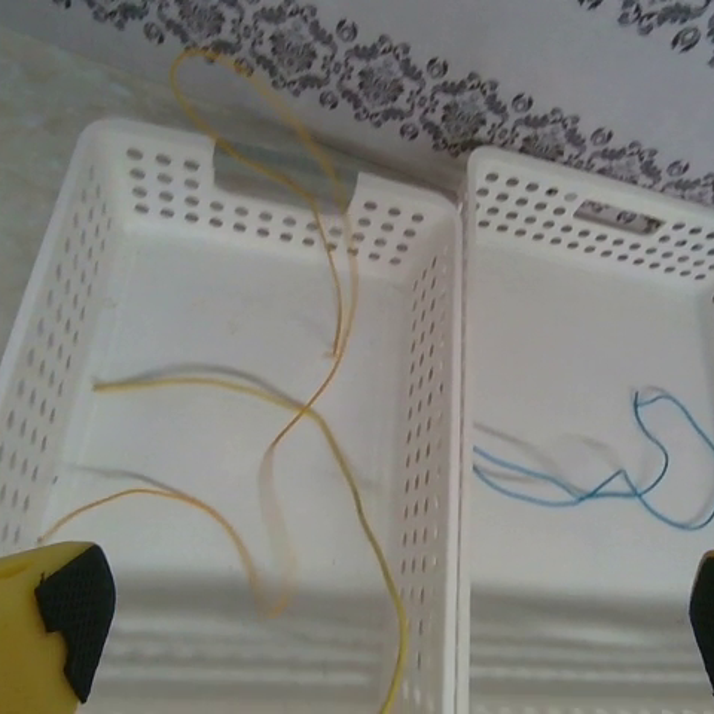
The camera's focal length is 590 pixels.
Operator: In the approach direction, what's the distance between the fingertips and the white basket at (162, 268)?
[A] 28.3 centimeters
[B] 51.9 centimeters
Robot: [A] 28.3 centimeters
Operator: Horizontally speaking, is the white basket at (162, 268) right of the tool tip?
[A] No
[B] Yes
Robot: [A] No
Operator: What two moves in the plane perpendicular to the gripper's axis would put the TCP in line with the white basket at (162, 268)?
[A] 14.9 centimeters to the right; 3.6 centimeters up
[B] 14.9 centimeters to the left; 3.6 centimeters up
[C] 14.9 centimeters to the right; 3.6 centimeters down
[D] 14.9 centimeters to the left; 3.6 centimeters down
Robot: [D] 14.9 centimeters to the left; 3.6 centimeters down
